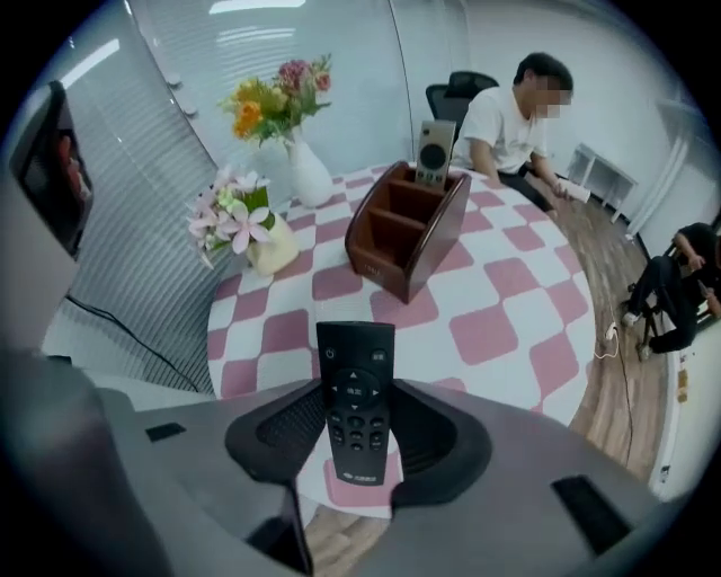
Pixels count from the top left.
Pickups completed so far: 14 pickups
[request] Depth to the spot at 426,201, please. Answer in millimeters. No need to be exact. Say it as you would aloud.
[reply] One hundred eighty-seven millimetres.
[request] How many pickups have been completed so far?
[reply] So far, 14 pickups have been completed.
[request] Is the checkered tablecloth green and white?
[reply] No, it's pink and white.
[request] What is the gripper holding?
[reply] A black remote control.
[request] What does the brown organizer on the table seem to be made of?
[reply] It seems to be made of wood.
